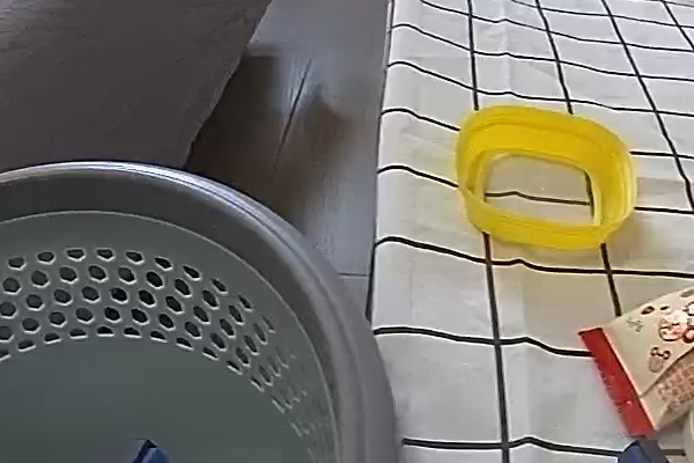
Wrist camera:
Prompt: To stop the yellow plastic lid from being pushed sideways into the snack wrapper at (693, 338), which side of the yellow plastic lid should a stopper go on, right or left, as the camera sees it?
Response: right

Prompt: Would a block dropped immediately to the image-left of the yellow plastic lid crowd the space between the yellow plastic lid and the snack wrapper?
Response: no

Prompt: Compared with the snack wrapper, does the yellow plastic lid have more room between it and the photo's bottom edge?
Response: yes

